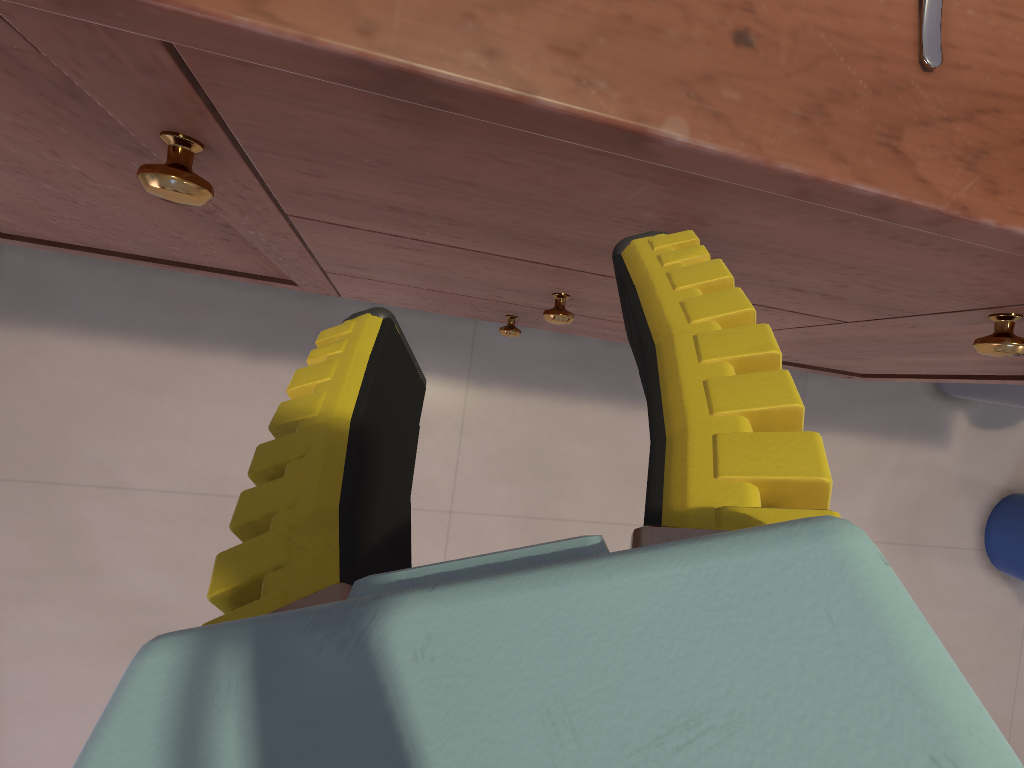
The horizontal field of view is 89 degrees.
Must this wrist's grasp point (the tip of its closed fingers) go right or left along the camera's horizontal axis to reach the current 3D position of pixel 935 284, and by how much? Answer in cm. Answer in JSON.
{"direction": "right", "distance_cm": 28.8}

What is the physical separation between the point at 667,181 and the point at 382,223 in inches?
8.58

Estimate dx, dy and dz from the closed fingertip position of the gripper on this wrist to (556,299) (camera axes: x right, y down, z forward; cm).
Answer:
(4.9, -7.7, 42.6)

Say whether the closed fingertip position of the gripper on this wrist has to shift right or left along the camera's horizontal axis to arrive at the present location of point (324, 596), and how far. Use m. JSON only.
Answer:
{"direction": "left", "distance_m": 0.024}

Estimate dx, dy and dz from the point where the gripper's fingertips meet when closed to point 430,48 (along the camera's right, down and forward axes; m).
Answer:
(-0.026, -0.091, 0.024)

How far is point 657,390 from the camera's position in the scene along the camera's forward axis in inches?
3.37

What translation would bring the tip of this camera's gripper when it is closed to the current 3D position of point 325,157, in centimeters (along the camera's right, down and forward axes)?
(-9.8, -10.4, 13.2)

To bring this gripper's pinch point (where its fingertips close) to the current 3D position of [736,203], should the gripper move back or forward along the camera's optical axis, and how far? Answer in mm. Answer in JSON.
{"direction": "forward", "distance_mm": 121}

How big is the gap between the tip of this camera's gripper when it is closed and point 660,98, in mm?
109

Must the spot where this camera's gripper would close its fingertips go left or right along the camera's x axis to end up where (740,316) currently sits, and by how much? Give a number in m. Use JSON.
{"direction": "right", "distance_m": 0.041}

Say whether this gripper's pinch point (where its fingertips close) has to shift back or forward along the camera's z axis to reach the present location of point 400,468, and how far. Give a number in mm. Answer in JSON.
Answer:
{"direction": "back", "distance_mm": 22}

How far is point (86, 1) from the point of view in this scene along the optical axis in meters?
0.149

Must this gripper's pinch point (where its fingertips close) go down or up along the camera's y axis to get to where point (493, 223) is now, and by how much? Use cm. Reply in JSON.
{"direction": "up", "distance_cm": 9.2}

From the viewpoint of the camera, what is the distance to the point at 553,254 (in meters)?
0.405

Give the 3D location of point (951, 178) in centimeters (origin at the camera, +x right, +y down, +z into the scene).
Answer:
(18.1, -8.4, 21.3)

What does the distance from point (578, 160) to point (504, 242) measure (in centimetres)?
15.7

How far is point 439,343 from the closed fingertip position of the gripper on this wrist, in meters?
0.834

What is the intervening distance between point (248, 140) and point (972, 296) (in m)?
0.478

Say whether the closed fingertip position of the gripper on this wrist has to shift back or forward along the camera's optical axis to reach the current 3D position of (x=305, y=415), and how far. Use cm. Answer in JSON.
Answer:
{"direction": "back", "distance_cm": 3.4}

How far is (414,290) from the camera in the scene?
674 millimetres
